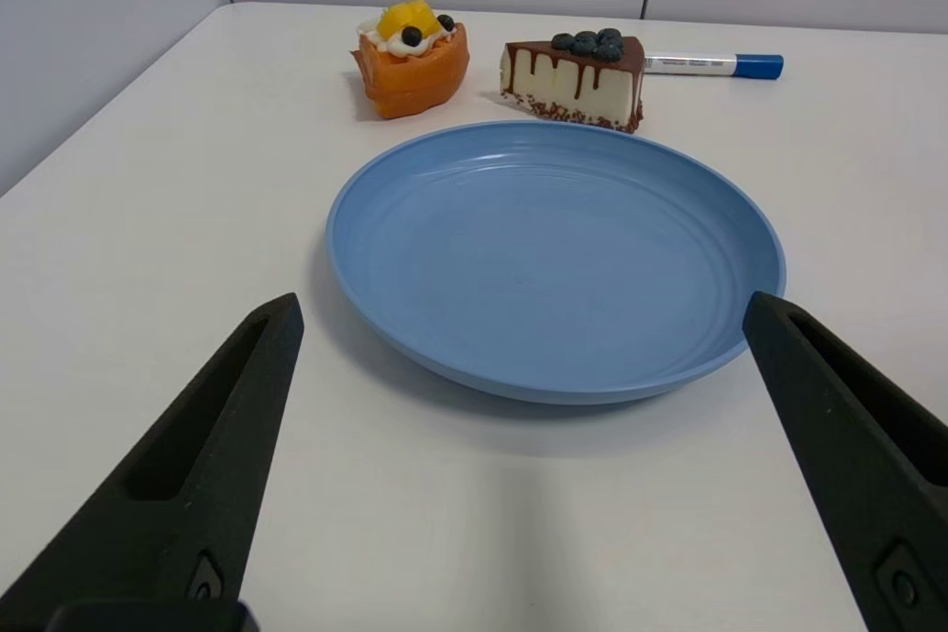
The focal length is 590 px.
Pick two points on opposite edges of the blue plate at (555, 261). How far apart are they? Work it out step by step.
Real size ≈ 18.9 cm
Edge pixels: (325, 241), (785, 285)
Size in the image = √((785 - 325)² + (285 - 241)²) = 462 px
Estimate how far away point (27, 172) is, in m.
0.345
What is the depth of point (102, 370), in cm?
23.0
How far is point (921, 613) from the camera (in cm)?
7.3
